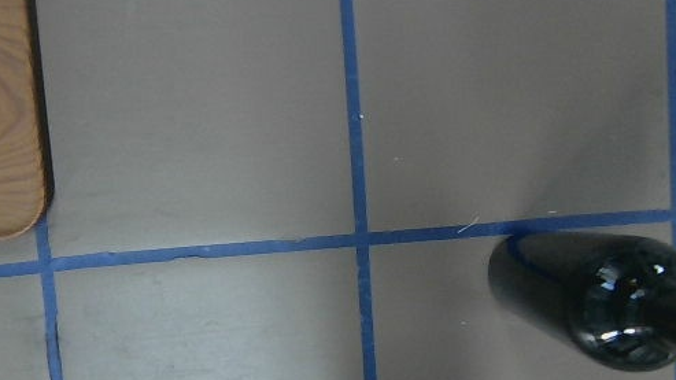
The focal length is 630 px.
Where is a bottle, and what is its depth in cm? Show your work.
Pixel: (621, 297)
Endpoints: (610, 235), (610, 365)
Size in the image = 365 − 235 = 130 px
Physical size ≈ 7.2 cm
Depth = focal length × physical size / size in the image = 630 × 7.2 / 130 = 34.9 cm
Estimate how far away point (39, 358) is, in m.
0.490
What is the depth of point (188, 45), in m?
0.474
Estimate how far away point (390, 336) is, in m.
0.490
